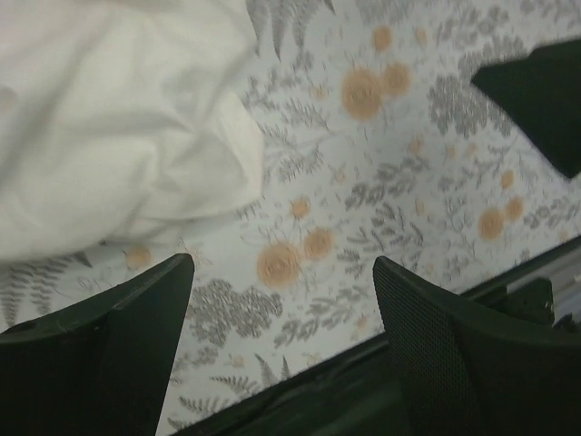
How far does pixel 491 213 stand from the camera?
0.403 metres

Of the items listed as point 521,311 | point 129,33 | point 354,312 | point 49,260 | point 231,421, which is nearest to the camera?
point 129,33

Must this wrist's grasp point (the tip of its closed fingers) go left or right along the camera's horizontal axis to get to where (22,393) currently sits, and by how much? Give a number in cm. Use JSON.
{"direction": "left", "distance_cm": 4.2}

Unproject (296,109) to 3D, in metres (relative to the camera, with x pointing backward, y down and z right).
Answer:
(-0.303, -0.095, 0.011)

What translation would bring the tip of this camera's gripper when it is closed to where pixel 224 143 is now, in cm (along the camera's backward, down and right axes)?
(-11.5, -7.5, -4.2)

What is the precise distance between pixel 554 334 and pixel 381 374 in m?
0.339

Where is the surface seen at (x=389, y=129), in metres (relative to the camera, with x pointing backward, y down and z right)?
(-0.339, -0.088, 0.102)

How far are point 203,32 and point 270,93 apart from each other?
0.233ft

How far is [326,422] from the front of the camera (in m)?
0.357

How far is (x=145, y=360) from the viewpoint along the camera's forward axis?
0.336ft

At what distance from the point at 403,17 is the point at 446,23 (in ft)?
0.171

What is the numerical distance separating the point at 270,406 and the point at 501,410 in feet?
1.002

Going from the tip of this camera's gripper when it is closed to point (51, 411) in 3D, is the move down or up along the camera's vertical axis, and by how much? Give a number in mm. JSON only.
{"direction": "down", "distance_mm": 17}

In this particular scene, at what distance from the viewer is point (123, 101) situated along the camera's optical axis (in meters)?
0.216

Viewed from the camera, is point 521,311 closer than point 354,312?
No

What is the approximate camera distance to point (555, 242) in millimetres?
452

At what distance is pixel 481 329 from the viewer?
7.4cm

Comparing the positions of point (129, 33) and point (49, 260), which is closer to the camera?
point (129, 33)

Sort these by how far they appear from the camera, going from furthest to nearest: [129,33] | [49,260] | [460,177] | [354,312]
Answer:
[460,177] > [354,312] > [49,260] > [129,33]

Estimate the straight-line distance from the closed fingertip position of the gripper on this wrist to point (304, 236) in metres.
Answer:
0.173

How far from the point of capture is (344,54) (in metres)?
0.312

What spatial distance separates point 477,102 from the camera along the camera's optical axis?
37.5 centimetres

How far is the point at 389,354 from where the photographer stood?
37.5 centimetres

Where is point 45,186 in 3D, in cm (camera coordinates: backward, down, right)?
(-21.9, -2.2, -14.8)

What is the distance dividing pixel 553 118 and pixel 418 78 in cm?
18.6

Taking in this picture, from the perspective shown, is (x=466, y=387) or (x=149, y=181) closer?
(x=466, y=387)

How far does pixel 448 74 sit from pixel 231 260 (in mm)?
283
